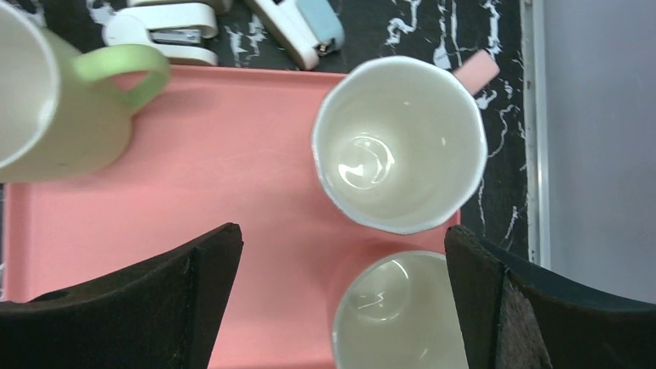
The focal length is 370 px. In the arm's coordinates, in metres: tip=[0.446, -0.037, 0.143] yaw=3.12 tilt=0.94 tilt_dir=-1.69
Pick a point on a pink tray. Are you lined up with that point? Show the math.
Pink tray: pixel (213, 168)
Spot straight below the gripper: (323, 221)
Error right in the picture ≈ -0.079 m
Error up in the picture ≈ 0.038 m
Picture right, in the arm's axes = (cos(yaw), sin(yaw)) = (cos(3.12), sin(3.12)) = (-1.000, 0.022)
Picture up, in the arm's axes = (-sin(yaw), cos(yaw)) = (-0.022, -1.000)
Move = error right · picture right + error up · picture up = -0.079 · (-1.000, 0.022) + 0.038 · (-0.022, -1.000) = (0.078, -0.040) m
New position = tip + move = (0.446, -0.037) + (0.078, -0.040) = (0.524, -0.077) m
Distance to move = √(0.078² + (-0.040)²) = 0.088 m
Lined up (within 0.02 m)? 0.088 ≥ 0.02, so no
